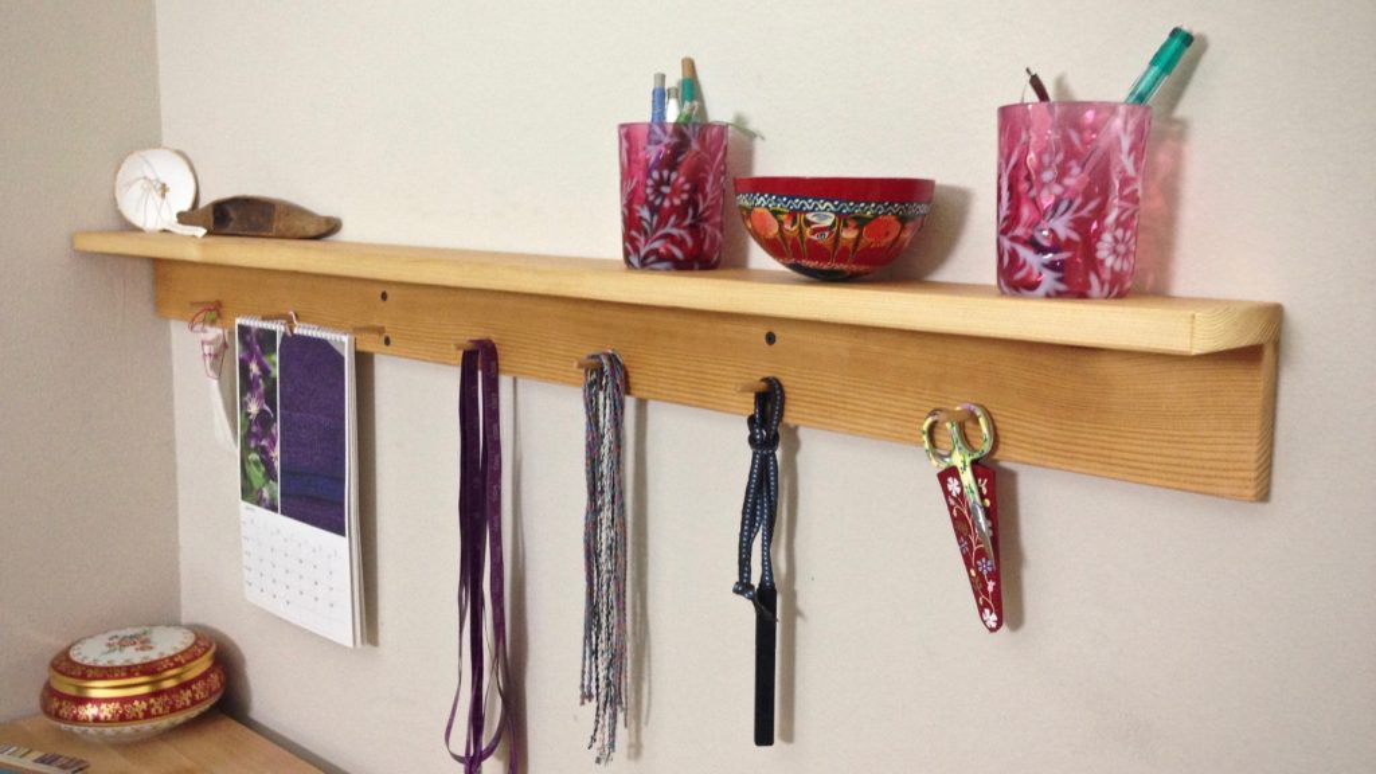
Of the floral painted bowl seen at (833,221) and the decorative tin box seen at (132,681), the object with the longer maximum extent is the decorative tin box.
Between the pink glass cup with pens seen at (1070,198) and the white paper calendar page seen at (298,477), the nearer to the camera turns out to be the pink glass cup with pens.
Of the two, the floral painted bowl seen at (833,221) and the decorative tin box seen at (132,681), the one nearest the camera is the floral painted bowl.
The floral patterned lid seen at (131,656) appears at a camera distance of 1.7m.
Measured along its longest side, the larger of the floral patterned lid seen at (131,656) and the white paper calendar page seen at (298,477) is the white paper calendar page.
